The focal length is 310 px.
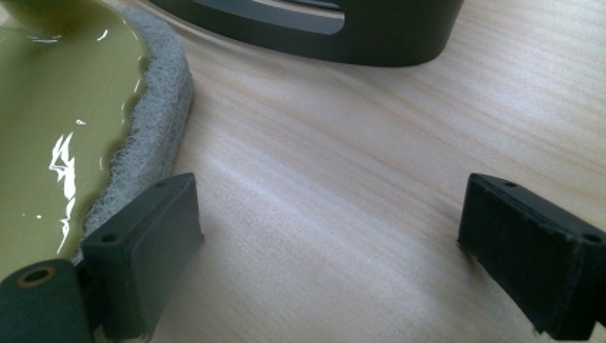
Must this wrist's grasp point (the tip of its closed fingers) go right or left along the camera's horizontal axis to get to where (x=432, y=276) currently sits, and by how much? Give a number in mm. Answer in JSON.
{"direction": "right", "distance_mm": 31}

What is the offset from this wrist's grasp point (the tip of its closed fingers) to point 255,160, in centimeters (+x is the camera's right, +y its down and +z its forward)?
(-2.6, -1.0, 0.1)

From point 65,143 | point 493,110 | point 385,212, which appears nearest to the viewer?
point 65,143

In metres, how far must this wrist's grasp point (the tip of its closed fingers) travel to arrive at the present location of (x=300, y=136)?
0.023

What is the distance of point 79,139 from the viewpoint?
85mm

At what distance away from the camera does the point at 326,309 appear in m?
0.090

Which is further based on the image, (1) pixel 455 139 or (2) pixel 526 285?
(1) pixel 455 139

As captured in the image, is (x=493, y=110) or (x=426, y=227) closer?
(x=426, y=227)

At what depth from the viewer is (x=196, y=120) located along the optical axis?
122 mm

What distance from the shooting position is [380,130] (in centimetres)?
12.0

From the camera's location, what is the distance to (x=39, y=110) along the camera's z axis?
8.6 cm

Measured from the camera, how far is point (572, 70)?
136 mm

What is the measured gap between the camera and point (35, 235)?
7.5 centimetres

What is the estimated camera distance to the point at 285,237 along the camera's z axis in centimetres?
10.0

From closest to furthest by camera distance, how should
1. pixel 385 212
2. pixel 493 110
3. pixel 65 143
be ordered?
1. pixel 65 143
2. pixel 385 212
3. pixel 493 110

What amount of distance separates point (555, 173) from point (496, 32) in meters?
0.076

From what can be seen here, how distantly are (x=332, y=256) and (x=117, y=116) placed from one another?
0.251 feet

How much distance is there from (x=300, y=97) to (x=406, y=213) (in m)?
0.062

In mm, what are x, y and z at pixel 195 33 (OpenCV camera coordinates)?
(-51, -65, 146)

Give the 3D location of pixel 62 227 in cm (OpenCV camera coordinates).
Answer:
(-5.8, 1.4, 7.5)

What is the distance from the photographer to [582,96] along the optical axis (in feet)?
0.422

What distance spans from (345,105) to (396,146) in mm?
27

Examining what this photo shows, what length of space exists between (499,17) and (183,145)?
0.161 meters

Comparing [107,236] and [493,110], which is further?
[493,110]

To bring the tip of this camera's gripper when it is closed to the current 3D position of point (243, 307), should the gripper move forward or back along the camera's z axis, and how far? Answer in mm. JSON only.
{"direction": "back", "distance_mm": 22}

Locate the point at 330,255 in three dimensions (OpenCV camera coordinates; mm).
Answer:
(9, 26, 98)

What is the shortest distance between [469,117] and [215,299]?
4.50 inches
